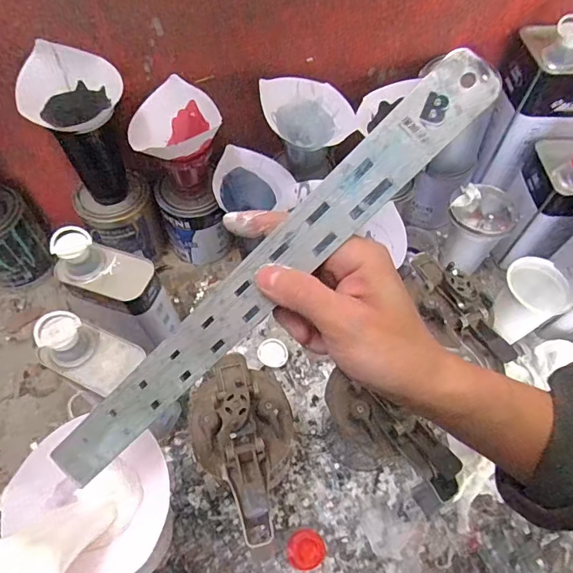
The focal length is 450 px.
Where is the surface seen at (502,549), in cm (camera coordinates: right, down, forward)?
(26.2, 31.9, 54.6)

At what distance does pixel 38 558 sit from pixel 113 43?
52.9 centimetres

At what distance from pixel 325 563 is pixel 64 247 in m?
0.474

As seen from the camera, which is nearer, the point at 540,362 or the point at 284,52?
the point at 284,52

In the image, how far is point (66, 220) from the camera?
735 mm

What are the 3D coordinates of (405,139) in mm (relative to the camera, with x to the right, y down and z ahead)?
(61, -75, 230)

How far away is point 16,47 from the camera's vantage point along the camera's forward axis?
530 mm

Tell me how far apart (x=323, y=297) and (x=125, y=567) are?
24.9 centimetres

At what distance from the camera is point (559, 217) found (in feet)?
2.065

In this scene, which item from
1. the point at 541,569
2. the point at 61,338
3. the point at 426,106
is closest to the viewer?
the point at 426,106

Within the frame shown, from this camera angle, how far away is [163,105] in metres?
0.588

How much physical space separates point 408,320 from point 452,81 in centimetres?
12.2

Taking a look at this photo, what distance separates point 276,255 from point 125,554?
0.250 m

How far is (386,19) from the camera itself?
1.917 feet

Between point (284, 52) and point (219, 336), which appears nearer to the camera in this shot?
point (219, 336)

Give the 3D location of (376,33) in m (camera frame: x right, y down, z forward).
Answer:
(0.119, -0.335, 0.596)

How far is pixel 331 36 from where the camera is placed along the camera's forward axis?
585 millimetres

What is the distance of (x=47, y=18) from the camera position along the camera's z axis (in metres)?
0.509

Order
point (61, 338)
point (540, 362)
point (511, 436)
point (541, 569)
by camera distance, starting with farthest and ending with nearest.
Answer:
point (540, 362) > point (541, 569) > point (61, 338) > point (511, 436)

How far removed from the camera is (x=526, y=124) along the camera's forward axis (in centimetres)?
64.6

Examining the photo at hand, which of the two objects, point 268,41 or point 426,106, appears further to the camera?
point 268,41

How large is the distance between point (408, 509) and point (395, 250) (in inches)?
13.70

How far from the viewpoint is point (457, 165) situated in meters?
0.703
